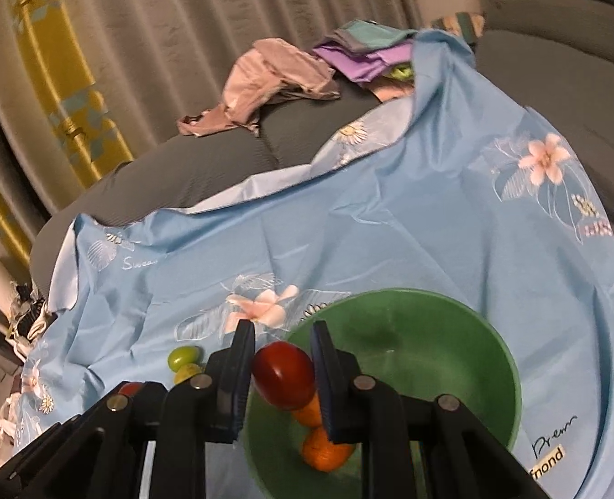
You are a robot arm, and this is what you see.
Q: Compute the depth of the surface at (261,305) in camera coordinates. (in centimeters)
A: Roughly 34.9 centimeters
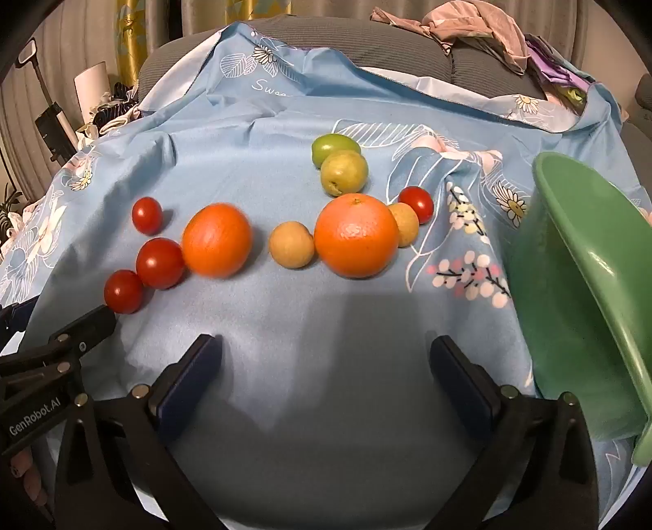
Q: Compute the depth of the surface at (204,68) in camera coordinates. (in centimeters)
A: Roughly 37.2 centimeters
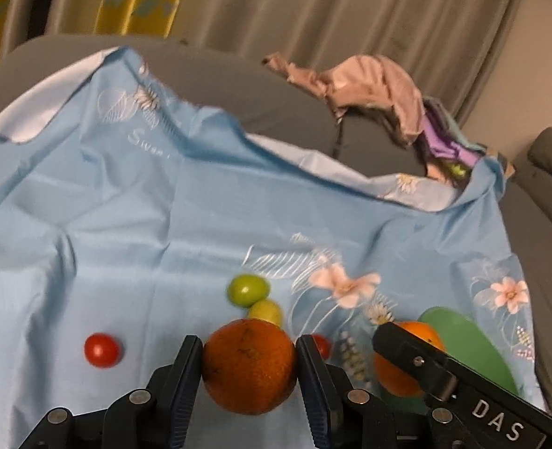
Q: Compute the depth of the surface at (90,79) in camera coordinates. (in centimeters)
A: Roughly 38.3 centimeters
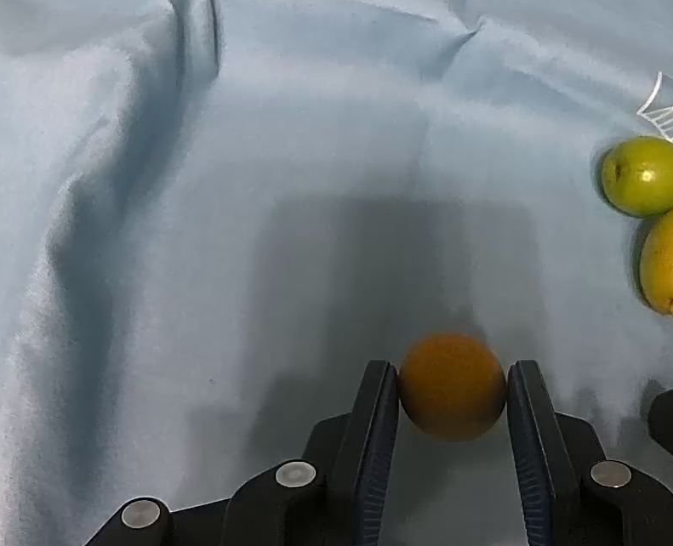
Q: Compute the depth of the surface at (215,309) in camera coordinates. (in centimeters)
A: Roughly 14.9 centimeters
